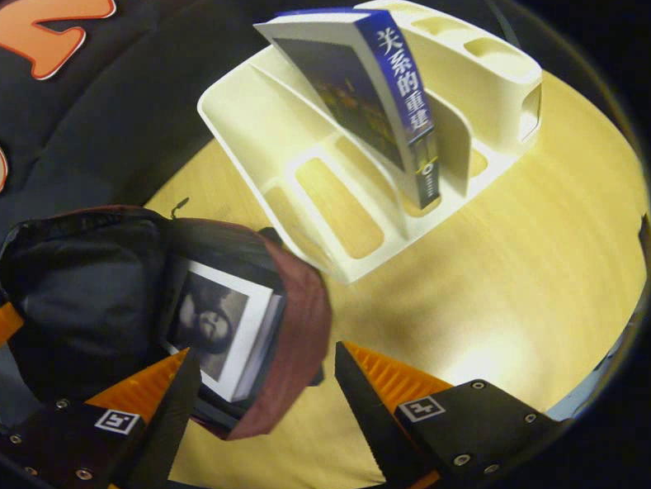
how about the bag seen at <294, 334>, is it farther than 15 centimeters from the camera Yes.
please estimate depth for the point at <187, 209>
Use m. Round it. It's about 0.47 meters away.
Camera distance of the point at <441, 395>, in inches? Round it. Its depth is about 3 inches.
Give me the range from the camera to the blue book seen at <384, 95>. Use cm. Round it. 15 centimeters.
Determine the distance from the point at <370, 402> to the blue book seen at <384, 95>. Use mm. 190 millimeters
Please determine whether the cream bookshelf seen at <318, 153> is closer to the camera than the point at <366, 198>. No.
